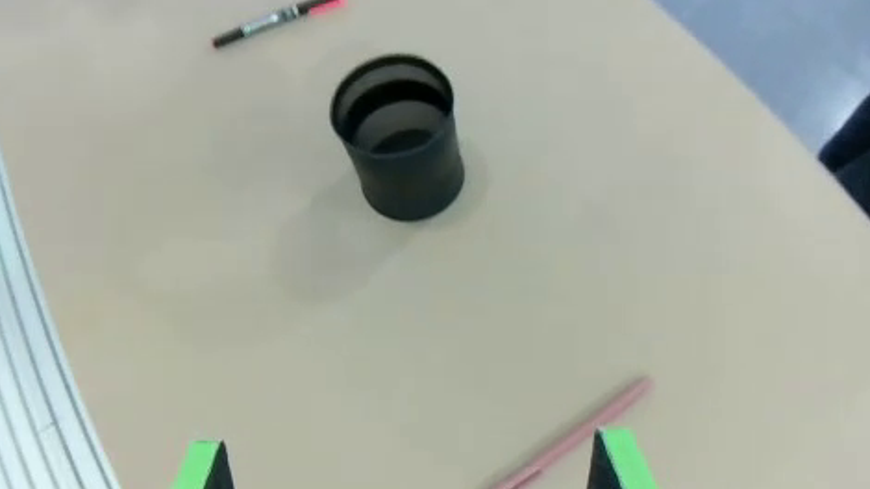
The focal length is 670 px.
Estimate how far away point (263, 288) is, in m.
0.508
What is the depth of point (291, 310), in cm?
49.7
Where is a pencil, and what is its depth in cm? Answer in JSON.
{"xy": [517, 480], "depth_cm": 42.1}
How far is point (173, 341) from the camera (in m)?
0.503
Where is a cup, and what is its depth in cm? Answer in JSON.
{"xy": [393, 104], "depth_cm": 48.8}
